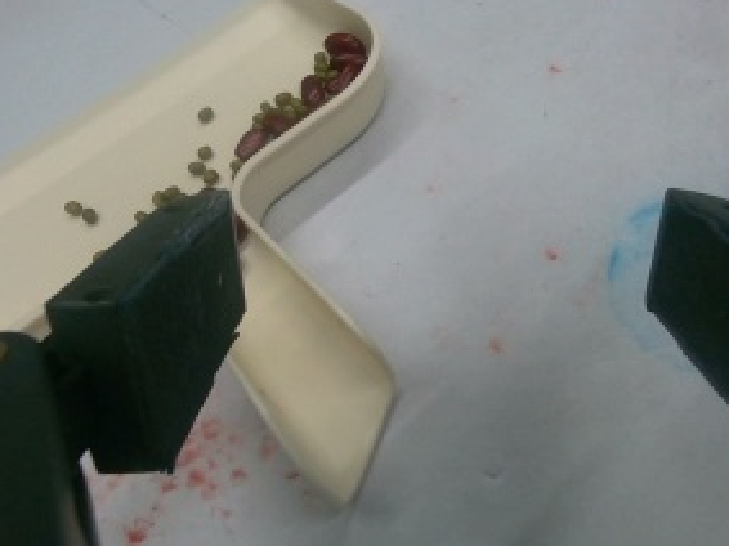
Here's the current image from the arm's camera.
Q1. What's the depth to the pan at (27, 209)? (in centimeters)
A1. Roughly 20.5 centimeters from the viewpoint.

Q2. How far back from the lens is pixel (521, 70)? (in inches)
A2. Depth: 7.1 inches.

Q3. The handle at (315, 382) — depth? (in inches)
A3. The depth is 5.6 inches.

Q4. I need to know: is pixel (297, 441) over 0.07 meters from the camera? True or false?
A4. True.

